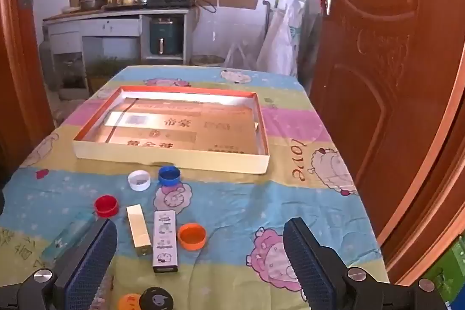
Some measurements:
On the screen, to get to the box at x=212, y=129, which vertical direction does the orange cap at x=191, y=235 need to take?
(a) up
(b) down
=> a
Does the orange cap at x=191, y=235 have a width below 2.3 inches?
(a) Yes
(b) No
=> a
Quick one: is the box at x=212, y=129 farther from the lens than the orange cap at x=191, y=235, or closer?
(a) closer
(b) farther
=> b
